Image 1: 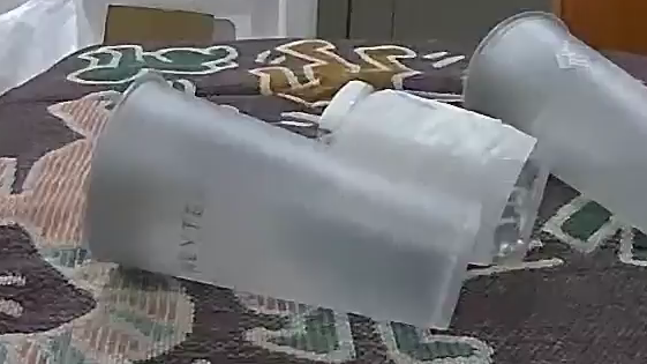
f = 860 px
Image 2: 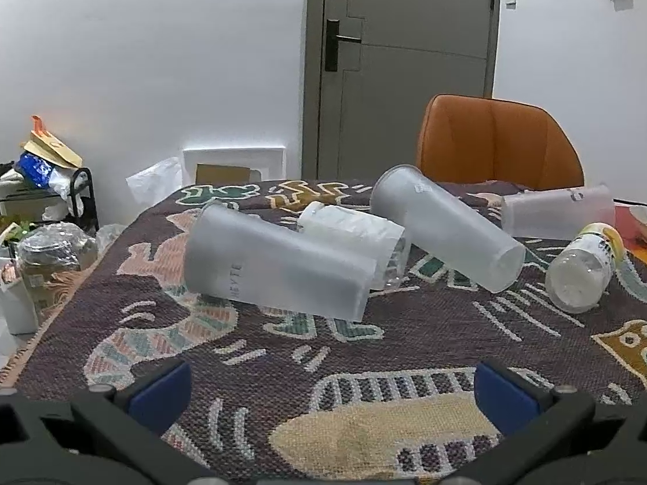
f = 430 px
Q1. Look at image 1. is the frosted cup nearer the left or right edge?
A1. Left.

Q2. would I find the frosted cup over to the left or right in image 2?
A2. Right.

